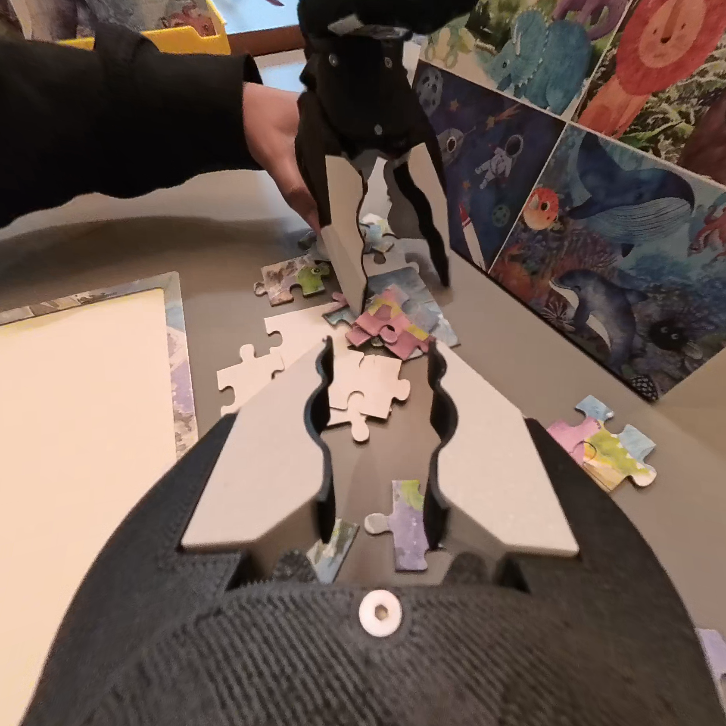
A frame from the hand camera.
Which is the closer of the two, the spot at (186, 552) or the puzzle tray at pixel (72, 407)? spot at (186, 552)
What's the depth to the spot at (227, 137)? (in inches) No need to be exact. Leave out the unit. 11
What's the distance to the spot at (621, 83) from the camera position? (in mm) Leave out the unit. 189
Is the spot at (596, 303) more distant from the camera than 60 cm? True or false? False
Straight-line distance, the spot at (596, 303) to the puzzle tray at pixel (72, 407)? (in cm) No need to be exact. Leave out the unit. 35
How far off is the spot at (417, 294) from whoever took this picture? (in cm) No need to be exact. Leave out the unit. 28
